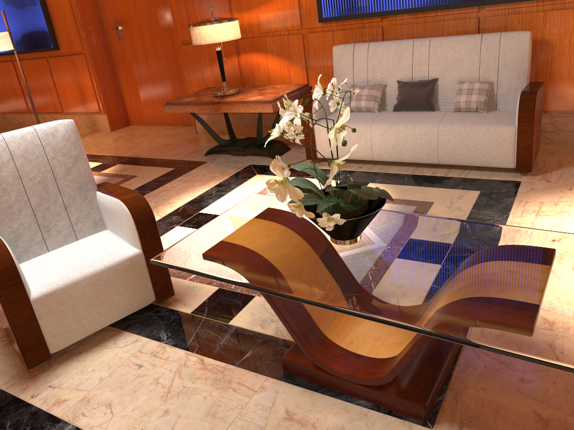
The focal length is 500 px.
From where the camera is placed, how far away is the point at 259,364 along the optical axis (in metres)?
2.07

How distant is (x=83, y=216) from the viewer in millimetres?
2592

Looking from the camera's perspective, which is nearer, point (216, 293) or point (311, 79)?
point (216, 293)

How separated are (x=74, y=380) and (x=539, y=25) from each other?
385cm

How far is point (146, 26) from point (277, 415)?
5496 millimetres

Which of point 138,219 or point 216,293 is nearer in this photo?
point 138,219

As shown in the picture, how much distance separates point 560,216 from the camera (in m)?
2.90

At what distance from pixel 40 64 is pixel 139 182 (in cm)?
355

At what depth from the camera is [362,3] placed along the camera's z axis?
429 centimetres

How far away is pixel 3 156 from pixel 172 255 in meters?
1.03

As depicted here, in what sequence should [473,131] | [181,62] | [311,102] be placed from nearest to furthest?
1. [473,131]
2. [311,102]
3. [181,62]

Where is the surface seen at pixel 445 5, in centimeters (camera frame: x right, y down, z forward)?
(126, -151, 396)

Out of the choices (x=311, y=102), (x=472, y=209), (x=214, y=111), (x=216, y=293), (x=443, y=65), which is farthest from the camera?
(x=214, y=111)

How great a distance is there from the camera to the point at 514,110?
12.3 ft

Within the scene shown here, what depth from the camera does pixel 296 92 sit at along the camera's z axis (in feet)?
14.9

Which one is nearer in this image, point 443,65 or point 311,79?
point 443,65

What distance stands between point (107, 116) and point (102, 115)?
0.08 metres

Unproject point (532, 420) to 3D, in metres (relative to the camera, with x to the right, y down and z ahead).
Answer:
(0.81, 0.75, 1.64)

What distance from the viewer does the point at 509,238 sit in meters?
1.79

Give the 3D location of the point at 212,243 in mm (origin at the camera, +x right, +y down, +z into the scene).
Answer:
(-309, 202, 2063)

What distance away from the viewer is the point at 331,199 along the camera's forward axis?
192 centimetres

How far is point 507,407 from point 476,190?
1.94 metres

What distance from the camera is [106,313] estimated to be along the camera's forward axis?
234 cm
